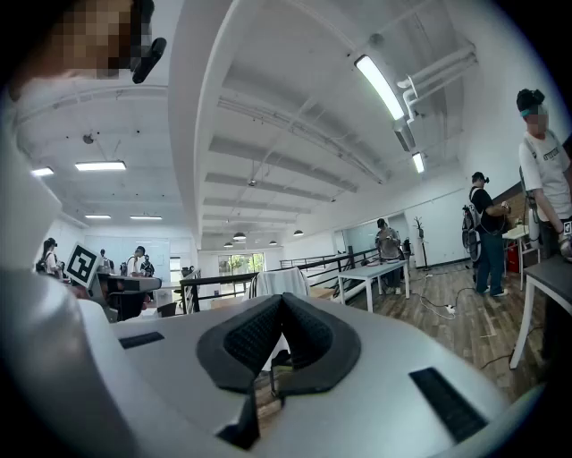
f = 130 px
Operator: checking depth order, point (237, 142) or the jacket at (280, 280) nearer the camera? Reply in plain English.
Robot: Checking point (237, 142) against the jacket at (280, 280), the one with less depth is the jacket at (280, 280).
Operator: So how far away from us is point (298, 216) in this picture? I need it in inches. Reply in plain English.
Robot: Looking through the camera, point (298, 216) is about 316.9 inches away.
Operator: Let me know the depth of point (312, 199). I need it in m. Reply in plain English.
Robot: Looking through the camera, point (312, 199) is about 5.814 metres away.
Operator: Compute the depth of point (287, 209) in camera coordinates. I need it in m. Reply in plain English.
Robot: The distance between the lens and point (287, 209) is 6.666 metres.
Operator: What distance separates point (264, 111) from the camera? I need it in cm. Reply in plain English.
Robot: In camera coordinates, point (264, 111) has a depth of 176.3 centimetres.
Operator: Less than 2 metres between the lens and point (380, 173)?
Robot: no
